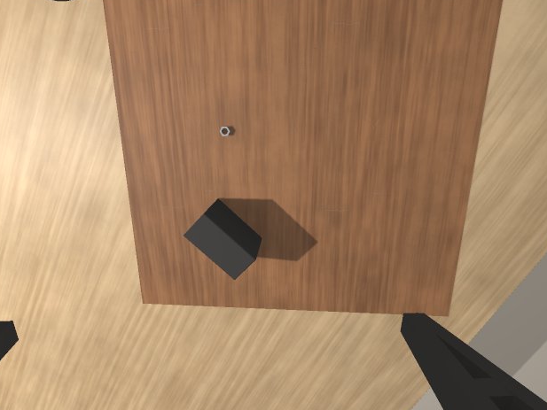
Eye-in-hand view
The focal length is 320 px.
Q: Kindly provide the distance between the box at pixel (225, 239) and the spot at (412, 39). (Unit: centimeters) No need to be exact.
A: 26
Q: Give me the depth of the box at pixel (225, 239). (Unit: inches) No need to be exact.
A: 12
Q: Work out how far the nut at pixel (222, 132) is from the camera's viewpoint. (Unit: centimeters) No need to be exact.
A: 33
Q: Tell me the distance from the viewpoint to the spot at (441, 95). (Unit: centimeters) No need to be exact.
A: 31
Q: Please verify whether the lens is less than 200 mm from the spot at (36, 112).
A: No
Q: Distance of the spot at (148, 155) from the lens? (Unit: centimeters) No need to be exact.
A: 34
